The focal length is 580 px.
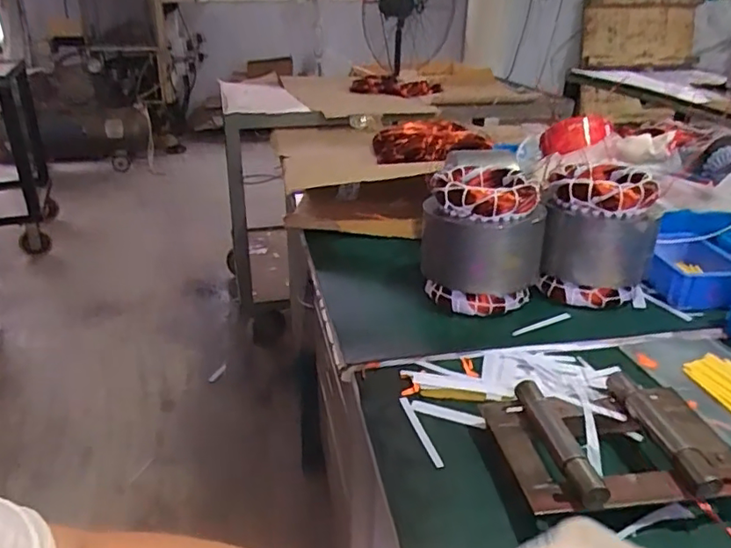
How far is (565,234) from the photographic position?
2.553 ft

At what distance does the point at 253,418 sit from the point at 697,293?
1317mm

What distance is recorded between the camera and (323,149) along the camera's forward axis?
5.237 ft

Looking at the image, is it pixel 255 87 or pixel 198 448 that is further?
pixel 255 87

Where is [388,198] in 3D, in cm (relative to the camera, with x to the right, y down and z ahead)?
(4.4, -14.5, 111.1)

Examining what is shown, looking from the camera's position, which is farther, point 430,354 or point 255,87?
point 255,87

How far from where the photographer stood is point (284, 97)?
214.6 centimetres

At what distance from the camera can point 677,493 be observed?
1.548ft

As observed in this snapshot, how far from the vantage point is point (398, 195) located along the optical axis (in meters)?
1.100

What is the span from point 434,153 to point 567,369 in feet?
2.551

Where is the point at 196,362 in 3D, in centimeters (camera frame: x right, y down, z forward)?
(-57.8, 30.1, 196.9)

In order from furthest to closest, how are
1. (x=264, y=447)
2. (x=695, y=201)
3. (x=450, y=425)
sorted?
(x=264, y=447)
(x=695, y=201)
(x=450, y=425)

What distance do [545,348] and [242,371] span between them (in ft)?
4.461

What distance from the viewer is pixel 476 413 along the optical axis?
599 mm

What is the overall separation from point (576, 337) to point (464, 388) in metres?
0.181

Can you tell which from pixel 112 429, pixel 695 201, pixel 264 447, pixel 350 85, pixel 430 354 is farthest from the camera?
pixel 350 85

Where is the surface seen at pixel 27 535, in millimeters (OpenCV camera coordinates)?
(-172, 133, 290)

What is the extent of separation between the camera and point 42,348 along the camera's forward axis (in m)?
2.145

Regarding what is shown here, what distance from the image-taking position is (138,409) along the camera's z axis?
1.901m

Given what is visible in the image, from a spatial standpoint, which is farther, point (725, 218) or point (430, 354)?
point (725, 218)

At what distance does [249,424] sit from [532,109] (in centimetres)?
132.7

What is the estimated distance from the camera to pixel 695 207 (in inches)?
33.84

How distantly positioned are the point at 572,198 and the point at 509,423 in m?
0.326
